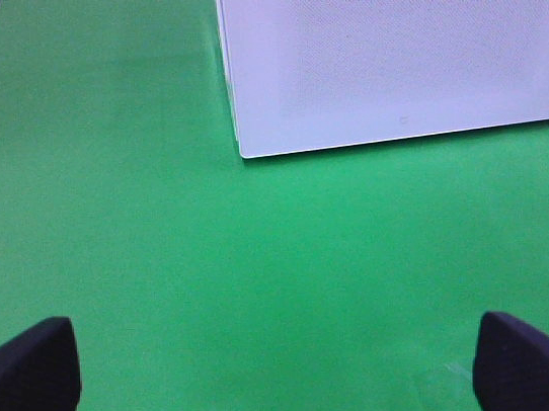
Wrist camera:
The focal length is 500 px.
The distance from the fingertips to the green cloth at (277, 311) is 11.9 inches.
